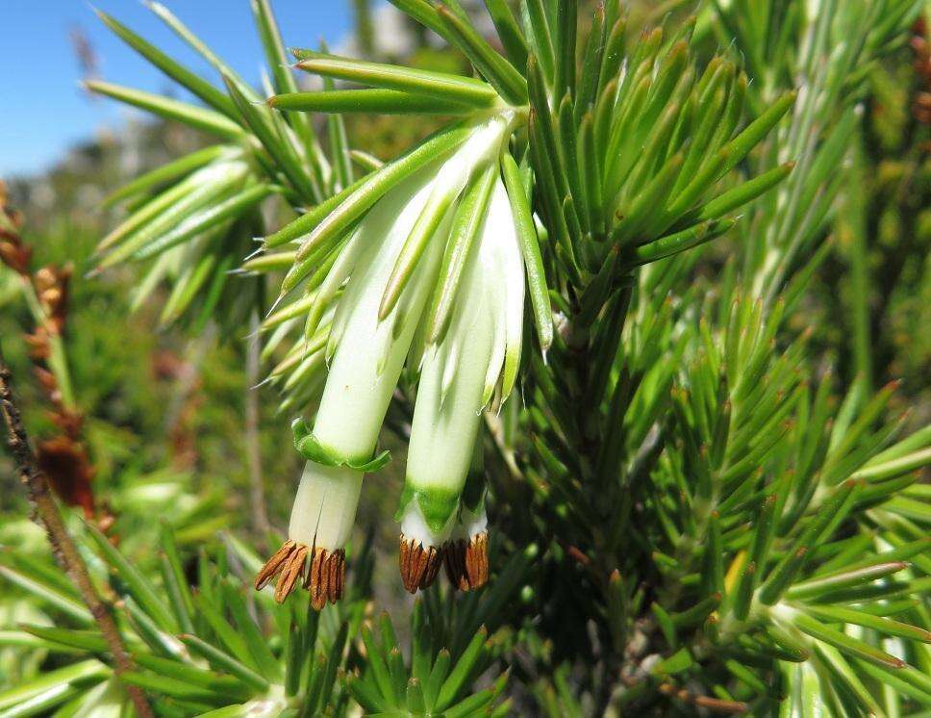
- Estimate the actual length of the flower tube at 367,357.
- about 29 mm
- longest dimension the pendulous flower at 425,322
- about 29 mm
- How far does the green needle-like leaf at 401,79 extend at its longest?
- about 11 mm
